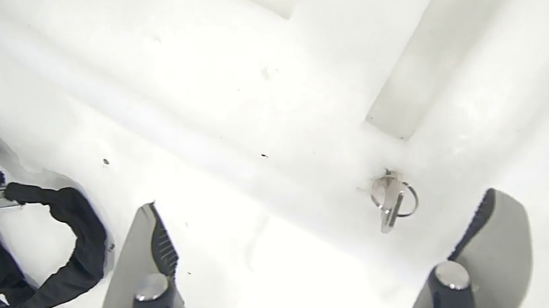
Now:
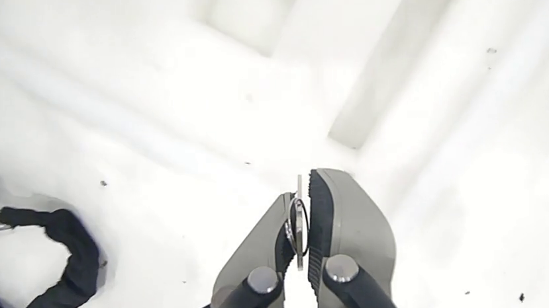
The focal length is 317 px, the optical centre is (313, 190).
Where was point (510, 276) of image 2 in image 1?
out of view
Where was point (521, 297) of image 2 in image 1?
out of view
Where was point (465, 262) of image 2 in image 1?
hidden
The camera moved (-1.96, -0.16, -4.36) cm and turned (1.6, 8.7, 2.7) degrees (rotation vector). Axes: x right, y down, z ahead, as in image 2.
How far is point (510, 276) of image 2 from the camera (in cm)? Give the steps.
In image 1: out of view, so can't triangulate
Depth by eye: about 24.0 cm
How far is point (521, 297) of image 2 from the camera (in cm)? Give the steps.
In image 1: out of view, so can't triangulate
Depth by eye: about 24.5 cm
